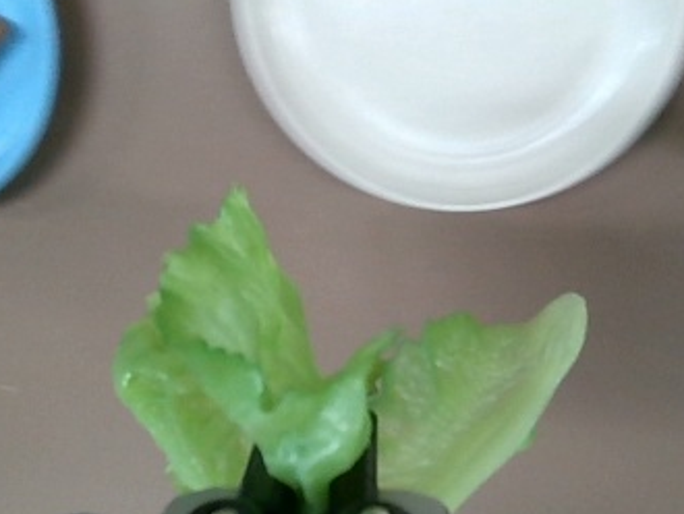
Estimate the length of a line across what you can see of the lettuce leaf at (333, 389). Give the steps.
Real size ≈ 6.8 cm
Edge pixels: (185, 249), (456, 506)
Size in pixels = √((456 − 185)² + (506 − 249)²) = 373 px
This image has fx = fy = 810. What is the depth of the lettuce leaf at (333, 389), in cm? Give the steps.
Distance from the camera = focal length × real size ÷ size in pixels = 810 × 6.8 ÷ 373 = 14.8 cm
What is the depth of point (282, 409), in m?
0.14
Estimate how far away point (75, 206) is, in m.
0.43
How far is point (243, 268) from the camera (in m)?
0.15
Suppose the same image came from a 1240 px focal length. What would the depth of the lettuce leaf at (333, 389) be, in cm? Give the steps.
Distance from the camera = focal length × real size ÷ size in pixels = 1240 × 6.8 ÷ 373 = 22.6 cm
